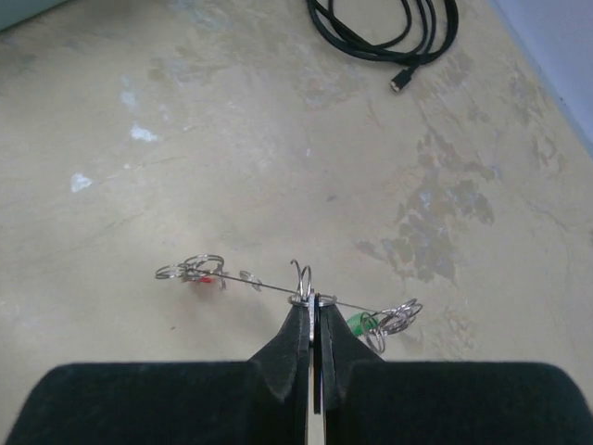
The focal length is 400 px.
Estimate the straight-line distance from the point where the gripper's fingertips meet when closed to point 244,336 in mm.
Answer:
245

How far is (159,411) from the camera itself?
32 mm

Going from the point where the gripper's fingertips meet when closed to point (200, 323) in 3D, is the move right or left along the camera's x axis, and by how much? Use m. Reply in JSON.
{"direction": "left", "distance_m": 0.094}

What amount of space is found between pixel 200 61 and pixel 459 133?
296mm

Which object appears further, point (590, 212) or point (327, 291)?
point (590, 212)

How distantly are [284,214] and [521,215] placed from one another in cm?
28.3

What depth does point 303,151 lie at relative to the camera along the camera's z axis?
1.368 ft

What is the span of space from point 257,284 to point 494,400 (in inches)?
14.09

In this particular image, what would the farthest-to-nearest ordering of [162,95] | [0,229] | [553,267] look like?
[553,267] → [162,95] → [0,229]

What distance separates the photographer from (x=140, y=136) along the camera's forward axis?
38.7 centimetres

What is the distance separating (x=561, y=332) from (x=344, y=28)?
424 mm

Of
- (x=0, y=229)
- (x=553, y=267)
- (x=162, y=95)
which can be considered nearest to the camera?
(x=0, y=229)

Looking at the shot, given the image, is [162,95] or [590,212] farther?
[590,212]

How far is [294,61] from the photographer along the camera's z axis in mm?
433

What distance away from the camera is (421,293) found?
0.416 metres

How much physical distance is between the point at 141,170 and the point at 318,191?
0.556 feet

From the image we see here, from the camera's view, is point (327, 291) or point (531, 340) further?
point (531, 340)

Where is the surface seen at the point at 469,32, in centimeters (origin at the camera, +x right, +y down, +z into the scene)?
(21.6, -23.7, 49.0)

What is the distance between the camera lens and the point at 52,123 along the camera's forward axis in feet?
1.224

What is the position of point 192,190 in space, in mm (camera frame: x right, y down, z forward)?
(-98, -30, 387)

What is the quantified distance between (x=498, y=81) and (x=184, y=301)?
0.446 m

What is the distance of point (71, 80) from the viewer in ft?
1.257

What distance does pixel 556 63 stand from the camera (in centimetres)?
50.5

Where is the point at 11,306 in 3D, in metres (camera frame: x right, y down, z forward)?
(-0.234, 0.069, 0.342)

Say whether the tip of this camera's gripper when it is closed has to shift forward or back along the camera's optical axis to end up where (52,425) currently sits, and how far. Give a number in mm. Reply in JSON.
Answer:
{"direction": "back", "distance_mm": 116}

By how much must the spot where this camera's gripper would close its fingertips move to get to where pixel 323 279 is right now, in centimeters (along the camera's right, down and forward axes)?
(2.0, 2.8, 25.0)

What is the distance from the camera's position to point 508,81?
0.490 m
